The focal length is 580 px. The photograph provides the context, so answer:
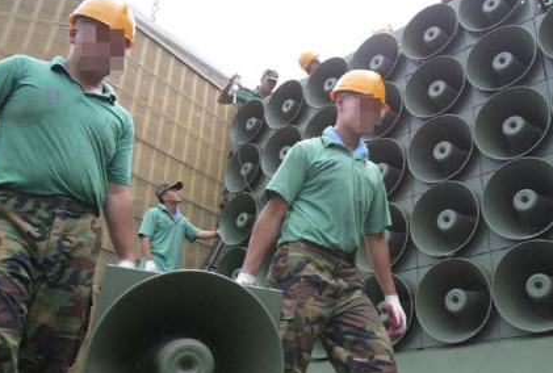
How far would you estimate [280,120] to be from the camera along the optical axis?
698 cm

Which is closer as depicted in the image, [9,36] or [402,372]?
[402,372]

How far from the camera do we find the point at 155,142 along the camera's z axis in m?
6.95

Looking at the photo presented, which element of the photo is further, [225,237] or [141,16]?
[141,16]

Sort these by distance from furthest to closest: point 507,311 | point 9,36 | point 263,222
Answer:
point 9,36 → point 507,311 → point 263,222

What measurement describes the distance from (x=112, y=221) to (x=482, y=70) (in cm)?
381

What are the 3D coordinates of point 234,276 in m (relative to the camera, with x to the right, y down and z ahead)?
(-0.45, 0.97, 6.23)

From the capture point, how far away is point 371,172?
2.78 meters

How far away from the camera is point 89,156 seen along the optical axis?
7.01 ft

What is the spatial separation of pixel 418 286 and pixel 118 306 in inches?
124

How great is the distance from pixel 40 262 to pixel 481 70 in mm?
4219

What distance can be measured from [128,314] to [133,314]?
0.02 m

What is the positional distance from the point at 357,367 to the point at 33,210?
131 cm

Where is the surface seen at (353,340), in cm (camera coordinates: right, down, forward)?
(32, 63, 231)

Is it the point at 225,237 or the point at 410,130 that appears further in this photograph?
the point at 225,237

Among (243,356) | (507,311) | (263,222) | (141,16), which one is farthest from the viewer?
(141,16)

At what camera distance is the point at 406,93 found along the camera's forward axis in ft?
17.9

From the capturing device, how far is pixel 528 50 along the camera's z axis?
478cm

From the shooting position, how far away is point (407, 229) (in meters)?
4.82

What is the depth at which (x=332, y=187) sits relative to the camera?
260cm

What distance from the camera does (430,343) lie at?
13.7 feet

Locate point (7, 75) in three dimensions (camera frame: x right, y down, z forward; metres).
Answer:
(-0.92, -0.38, 2.08)

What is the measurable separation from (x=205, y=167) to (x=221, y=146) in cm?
49
